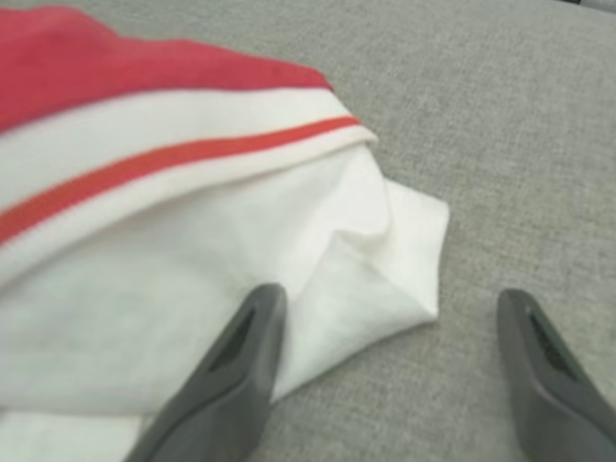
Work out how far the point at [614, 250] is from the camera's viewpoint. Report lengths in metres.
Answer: 0.107 m
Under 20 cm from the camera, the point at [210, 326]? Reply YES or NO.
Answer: YES
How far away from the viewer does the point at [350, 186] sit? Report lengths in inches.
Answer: 4.6 in
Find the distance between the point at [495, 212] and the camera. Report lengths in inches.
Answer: 4.6 in
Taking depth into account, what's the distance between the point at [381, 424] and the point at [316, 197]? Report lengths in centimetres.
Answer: 4.8 cm
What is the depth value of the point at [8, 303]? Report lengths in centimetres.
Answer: 9.3 cm
